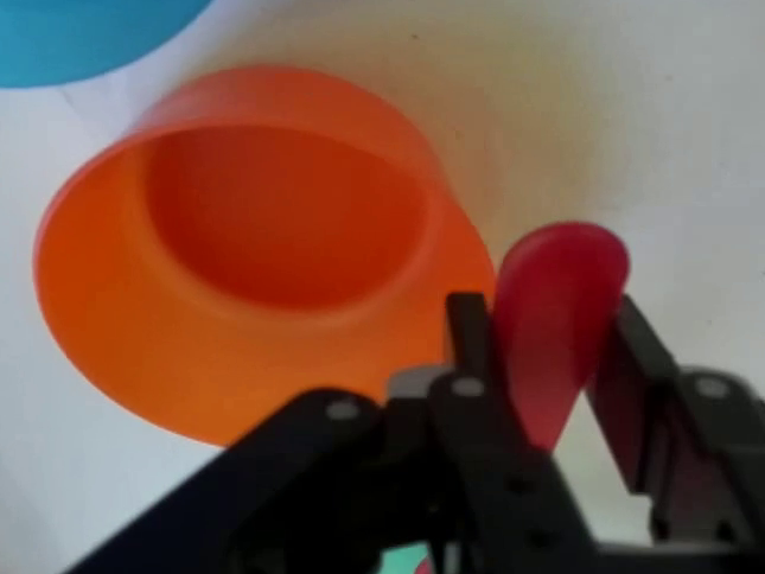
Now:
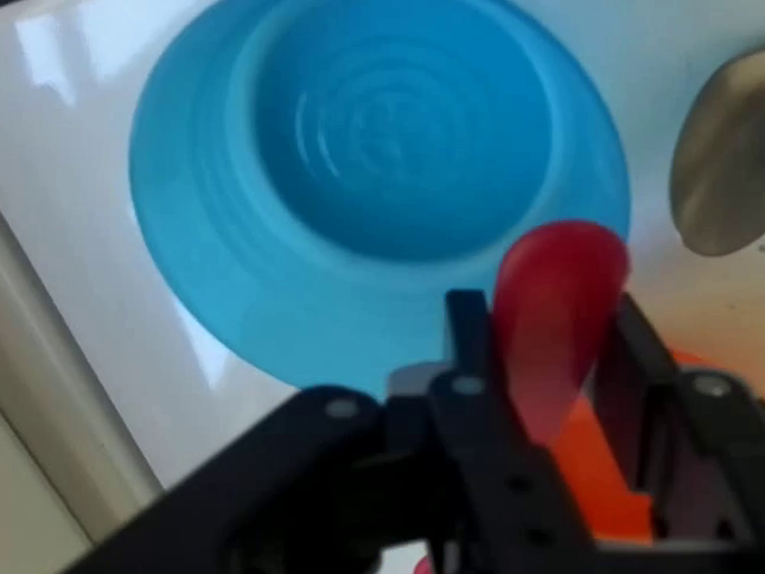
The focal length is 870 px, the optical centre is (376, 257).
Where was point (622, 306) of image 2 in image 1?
on the gripper
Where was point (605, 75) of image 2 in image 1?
out of view
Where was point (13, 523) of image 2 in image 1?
out of view
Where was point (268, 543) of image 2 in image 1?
on the gripper
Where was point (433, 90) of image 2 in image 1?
out of view
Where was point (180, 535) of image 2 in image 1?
on the gripper
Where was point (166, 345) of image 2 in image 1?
out of view
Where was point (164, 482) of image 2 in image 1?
out of view
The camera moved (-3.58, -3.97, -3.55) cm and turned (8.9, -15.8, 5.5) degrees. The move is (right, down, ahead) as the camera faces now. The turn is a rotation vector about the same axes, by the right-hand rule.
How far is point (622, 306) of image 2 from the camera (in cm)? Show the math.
Match in image 1: it moves with the camera, so can't triangulate
Depth: about 15.7 cm
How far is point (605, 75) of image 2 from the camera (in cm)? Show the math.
Match in image 1: out of view, so can't triangulate
Depth: about 22.3 cm
